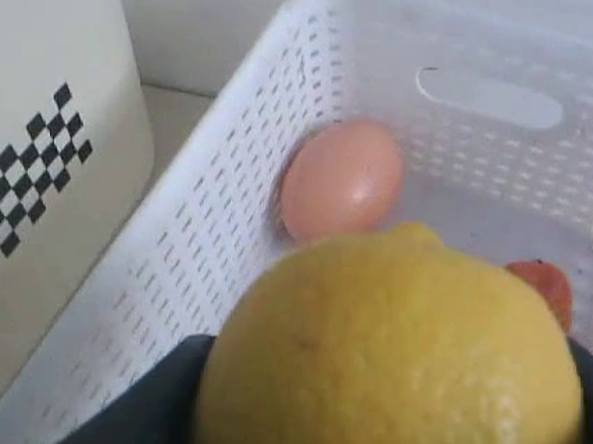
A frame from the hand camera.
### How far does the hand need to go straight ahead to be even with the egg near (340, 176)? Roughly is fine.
Roughly 14 cm ahead of the tips.

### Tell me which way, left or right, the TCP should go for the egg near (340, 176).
Left, judging by the image.

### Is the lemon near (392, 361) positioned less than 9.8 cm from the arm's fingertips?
yes

